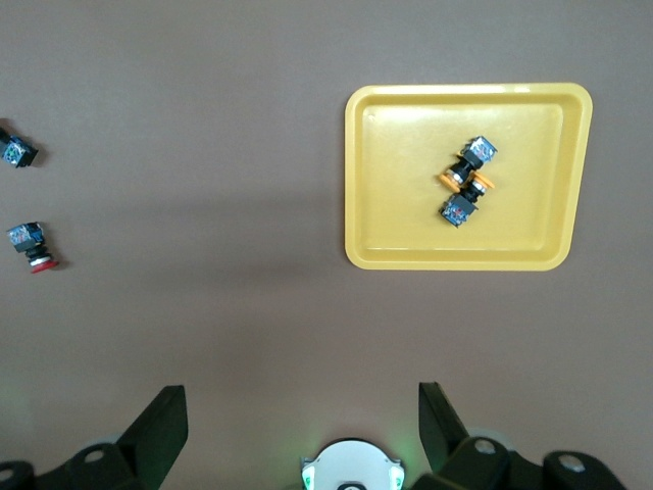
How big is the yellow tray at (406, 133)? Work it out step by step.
Real size: about 33.4 cm
Edges: (346, 176), (581, 176)
Apparent size = 581 - 346 = 235 px
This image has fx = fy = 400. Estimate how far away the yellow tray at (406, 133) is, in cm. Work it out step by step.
Depth = focal length * real size / apparent size = 400 * 33.4 / 235 = 56.9 cm
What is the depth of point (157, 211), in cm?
62.6
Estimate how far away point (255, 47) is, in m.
0.55
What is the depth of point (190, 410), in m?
0.73
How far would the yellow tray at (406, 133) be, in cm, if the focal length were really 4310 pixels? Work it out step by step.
Depth = focal length * real size / apparent size = 4310 * 33.4 / 235 = 612.6 cm
